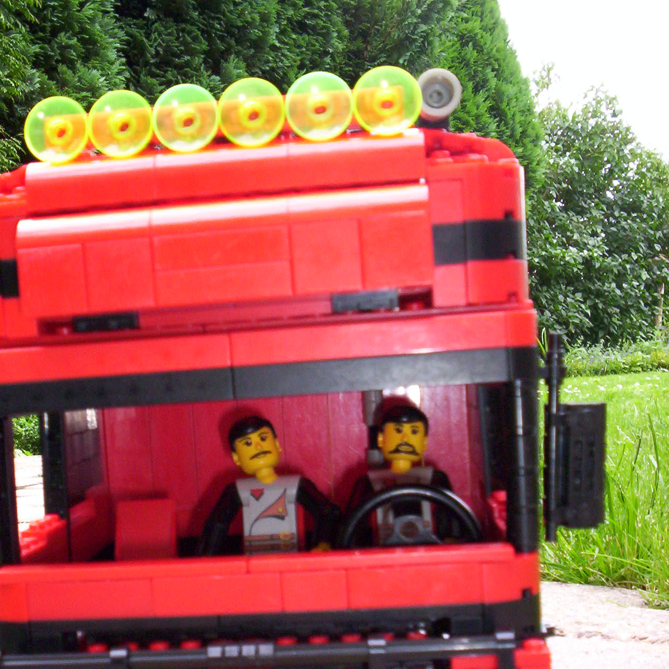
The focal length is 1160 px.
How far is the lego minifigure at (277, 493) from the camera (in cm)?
33.7
